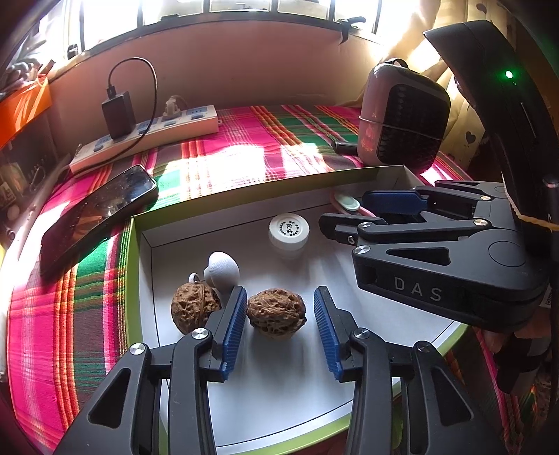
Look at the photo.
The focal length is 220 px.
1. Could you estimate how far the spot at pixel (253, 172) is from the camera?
20.9 cm
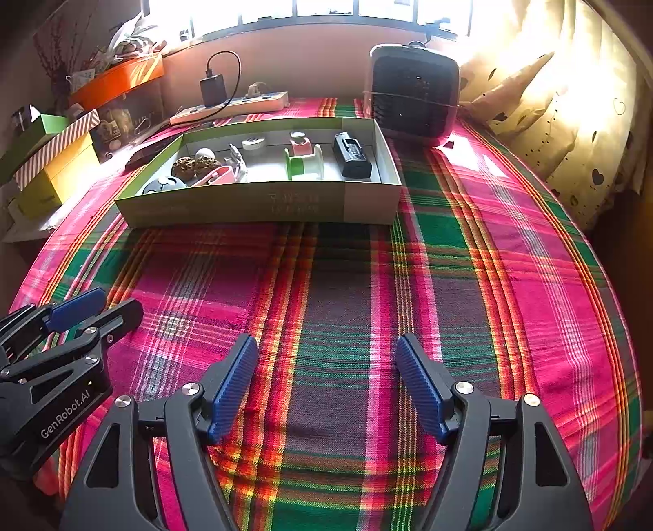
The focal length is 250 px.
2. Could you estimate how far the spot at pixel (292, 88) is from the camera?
48.2 cm
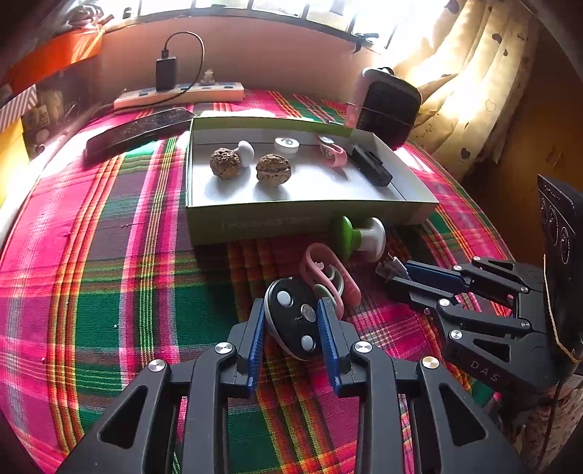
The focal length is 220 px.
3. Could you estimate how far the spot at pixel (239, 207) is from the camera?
12.6 cm
